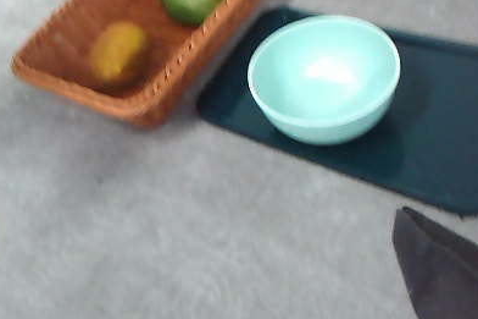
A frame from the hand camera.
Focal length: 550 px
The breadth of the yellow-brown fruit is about 0.065 meters.
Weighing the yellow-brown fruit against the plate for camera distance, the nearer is the plate.
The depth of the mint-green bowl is 0.497 meters.
